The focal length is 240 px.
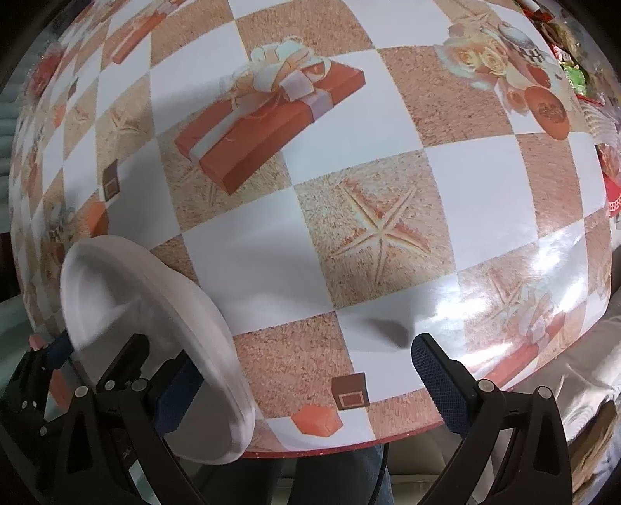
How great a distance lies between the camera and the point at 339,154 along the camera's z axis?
10.3cm

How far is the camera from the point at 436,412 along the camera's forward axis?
0.125 m

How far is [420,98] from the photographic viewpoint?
0.092 meters

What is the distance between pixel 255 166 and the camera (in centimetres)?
10.8

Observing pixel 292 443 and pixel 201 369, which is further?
pixel 292 443

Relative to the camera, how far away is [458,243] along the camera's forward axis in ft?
0.347

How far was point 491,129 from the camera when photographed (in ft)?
0.295

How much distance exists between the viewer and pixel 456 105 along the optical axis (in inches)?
3.56

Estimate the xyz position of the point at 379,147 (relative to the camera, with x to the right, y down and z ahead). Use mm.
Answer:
(32, -55, 101)

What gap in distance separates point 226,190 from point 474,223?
13.0 cm

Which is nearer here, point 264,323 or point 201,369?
point 201,369

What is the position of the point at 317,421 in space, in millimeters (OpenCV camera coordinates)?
(3, 105, 133)

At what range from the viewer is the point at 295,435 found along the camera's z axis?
0.451ft

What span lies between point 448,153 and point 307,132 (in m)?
0.072

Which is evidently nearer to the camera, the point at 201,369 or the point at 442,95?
the point at 201,369

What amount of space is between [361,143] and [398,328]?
0.312ft

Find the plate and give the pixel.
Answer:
(131,295)

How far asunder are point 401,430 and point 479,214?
150mm
